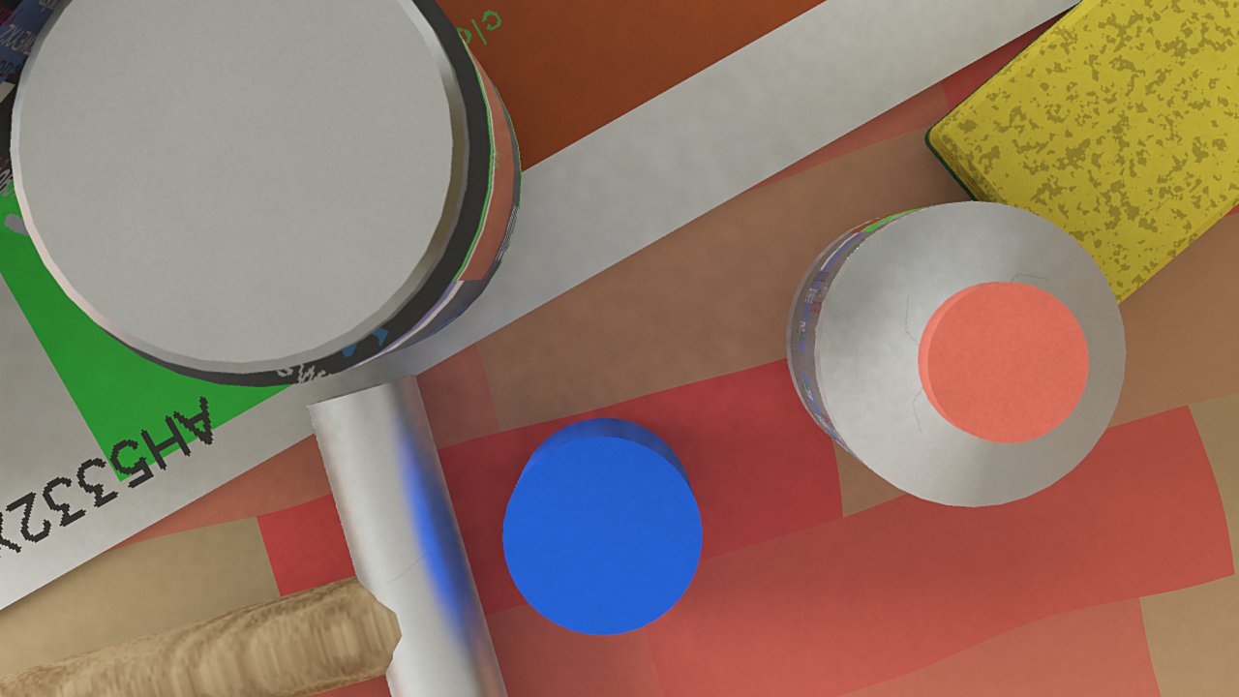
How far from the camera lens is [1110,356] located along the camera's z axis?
1.392 feet

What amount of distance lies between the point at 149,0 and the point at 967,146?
207 millimetres

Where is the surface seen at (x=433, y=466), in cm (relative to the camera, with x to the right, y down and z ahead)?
(-4.4, 2.8, 49.9)

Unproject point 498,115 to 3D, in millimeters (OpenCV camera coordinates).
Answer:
(-25, -48, 436)

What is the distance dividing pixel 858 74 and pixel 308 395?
15.6cm

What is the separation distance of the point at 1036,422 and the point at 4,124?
0.693 ft

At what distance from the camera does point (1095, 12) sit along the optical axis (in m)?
0.49

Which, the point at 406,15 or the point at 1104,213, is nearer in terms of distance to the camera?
the point at 406,15

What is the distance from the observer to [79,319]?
51.7 centimetres

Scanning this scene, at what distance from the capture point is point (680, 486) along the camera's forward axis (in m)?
0.46

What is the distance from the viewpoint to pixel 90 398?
517 mm

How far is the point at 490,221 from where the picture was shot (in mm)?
414

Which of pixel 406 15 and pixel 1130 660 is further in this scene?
pixel 1130 660

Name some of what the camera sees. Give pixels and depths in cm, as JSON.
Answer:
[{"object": "cylinder", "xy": [602, 528], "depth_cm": 46.1}, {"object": "jar", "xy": [263, 178], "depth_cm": 36.6}]

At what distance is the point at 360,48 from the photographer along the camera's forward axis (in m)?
0.36

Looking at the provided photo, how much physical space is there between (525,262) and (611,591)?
0.09 m

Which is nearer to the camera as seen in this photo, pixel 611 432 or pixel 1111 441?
pixel 611 432

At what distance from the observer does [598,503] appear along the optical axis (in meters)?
0.46
